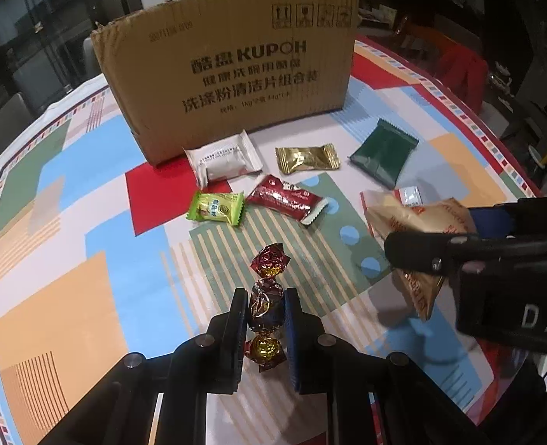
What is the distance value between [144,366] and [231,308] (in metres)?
0.046

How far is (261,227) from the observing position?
19.0 cm

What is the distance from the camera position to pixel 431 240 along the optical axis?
82 mm

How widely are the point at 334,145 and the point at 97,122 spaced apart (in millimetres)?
360

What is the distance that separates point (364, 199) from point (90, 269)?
0.844ft

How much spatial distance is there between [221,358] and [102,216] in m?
0.208

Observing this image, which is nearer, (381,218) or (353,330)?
(381,218)

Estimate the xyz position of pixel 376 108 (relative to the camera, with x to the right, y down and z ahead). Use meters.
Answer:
(0.139, -0.153, 0.273)

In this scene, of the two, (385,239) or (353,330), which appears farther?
(353,330)

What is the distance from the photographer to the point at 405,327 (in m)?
0.148

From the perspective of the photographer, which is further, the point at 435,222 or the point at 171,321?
the point at 171,321

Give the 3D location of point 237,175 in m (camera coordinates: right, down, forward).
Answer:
(-0.032, -0.042, 0.210)

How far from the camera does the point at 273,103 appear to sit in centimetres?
21.8

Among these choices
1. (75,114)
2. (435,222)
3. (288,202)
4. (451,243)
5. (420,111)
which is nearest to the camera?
(451,243)

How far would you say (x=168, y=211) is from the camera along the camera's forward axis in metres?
0.198

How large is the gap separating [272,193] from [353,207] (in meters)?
0.072

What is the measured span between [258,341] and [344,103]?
0.289 m

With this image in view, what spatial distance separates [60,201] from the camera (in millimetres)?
210

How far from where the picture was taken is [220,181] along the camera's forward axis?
8.35 inches

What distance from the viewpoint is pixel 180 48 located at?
134 millimetres

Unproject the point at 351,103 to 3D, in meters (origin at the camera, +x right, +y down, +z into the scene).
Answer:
(0.103, -0.156, 0.275)

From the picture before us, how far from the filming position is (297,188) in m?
0.186

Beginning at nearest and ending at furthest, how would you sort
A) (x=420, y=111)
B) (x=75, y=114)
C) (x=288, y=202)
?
(x=288, y=202)
(x=420, y=111)
(x=75, y=114)
